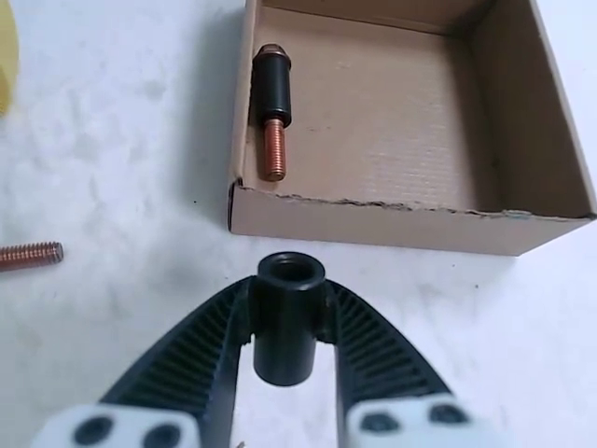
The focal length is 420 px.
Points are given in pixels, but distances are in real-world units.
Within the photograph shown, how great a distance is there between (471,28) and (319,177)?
0.480 feet

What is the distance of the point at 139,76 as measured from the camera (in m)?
0.22

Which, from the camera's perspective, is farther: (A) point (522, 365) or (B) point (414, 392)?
(A) point (522, 365)

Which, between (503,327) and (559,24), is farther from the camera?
(559,24)

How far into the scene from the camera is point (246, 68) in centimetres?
18.4

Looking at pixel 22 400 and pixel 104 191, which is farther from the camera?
pixel 104 191

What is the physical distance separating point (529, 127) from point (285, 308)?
0.17 m

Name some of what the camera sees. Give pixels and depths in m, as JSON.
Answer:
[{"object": "cardboard box", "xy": [373, 219], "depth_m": 0.173}, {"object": "black sleeve", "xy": [287, 327], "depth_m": 0.122}]

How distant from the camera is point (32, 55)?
0.21 m

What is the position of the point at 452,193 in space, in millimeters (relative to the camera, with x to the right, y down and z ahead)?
(78, -16, 224)

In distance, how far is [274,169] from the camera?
0.647ft

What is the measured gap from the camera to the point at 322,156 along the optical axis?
0.22 m

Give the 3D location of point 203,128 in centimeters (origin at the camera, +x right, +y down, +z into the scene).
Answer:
(-5.3, -4.9, 21.6)

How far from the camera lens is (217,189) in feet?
0.67

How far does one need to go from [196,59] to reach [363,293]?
15.4cm

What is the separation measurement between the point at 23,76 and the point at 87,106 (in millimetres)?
36

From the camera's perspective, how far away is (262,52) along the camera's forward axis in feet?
0.70

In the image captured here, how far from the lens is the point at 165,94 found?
220mm
